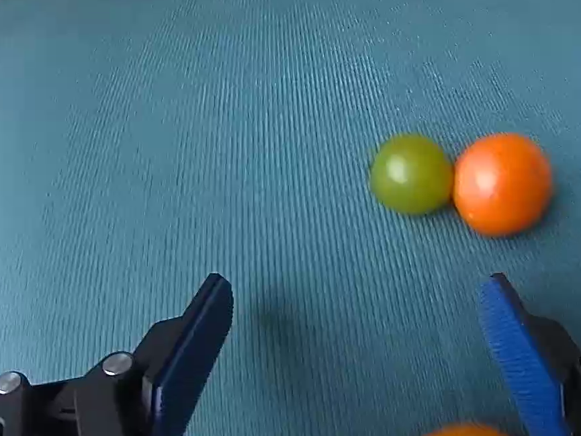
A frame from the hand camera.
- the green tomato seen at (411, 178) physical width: 2.9 cm.
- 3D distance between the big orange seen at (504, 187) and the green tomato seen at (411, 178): 3.3 cm.
